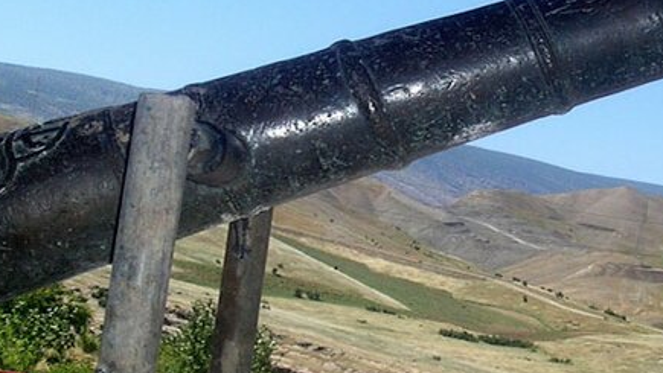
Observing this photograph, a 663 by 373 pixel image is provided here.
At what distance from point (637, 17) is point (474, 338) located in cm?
5445

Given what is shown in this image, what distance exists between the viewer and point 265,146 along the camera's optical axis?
15.6 feet

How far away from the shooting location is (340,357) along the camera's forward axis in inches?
1658

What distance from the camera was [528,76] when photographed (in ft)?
16.1

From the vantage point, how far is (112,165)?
15.2 feet

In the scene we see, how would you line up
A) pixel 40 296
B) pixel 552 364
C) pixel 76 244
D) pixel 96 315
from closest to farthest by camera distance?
1. pixel 76 244
2. pixel 40 296
3. pixel 96 315
4. pixel 552 364

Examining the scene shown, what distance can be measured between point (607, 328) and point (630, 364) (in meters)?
11.0

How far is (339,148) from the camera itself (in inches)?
190

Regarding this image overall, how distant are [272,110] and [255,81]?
157mm

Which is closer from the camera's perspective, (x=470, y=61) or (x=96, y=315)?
(x=470, y=61)

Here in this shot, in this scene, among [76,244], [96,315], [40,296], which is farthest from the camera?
[96,315]

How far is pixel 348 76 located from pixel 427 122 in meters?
0.33

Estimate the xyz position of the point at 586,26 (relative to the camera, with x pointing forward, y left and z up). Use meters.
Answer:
(4.89, -0.91, 0.57)

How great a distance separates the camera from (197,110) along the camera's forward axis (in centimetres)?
468

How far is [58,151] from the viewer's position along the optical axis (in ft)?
15.3

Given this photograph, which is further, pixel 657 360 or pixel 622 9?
pixel 657 360

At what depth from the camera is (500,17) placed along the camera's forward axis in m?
4.96

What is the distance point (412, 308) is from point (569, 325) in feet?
25.7

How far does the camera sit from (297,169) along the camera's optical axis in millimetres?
4826

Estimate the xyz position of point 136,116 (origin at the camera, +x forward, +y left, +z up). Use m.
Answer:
(4.38, 0.64, 0.23)

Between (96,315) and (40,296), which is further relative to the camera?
(96,315)

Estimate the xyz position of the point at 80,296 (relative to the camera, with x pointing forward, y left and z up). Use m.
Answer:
(29.18, 5.54, -2.42)

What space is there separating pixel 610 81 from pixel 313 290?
179 feet
